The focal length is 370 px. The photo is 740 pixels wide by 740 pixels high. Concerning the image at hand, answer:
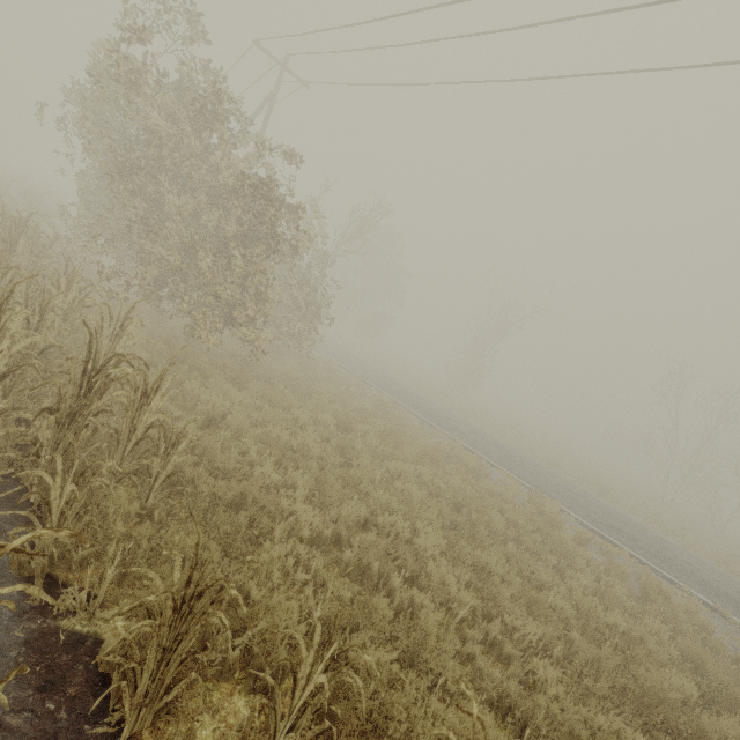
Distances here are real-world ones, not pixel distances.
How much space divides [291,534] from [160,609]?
2.73m

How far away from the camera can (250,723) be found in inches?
103

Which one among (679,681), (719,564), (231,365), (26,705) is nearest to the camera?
(26,705)

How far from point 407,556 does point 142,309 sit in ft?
38.0

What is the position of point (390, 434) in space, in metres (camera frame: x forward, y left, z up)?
(10.72, -0.59, -1.86)

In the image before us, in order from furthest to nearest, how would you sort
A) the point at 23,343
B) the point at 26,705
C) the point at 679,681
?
the point at 679,681, the point at 23,343, the point at 26,705

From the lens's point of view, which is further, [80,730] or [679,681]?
[679,681]

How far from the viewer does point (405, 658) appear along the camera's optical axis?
147 inches

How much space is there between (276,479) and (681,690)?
253 inches

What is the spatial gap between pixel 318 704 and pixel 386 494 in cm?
390

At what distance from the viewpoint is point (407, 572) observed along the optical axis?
4738 millimetres

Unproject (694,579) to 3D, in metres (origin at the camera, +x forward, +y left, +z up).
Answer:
(11.06, -9.70, -6.27)

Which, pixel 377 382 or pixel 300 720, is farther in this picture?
pixel 377 382

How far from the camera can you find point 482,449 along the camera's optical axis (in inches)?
620

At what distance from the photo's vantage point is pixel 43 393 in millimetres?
5434

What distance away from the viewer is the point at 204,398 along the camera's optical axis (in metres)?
7.07

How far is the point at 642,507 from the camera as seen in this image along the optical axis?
71.8ft

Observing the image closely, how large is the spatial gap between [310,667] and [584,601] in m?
5.56

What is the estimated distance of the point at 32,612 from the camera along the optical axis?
9.36ft

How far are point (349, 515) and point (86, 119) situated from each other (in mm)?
10852

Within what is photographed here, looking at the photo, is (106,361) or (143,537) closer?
(143,537)

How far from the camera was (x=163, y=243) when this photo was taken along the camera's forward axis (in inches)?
377
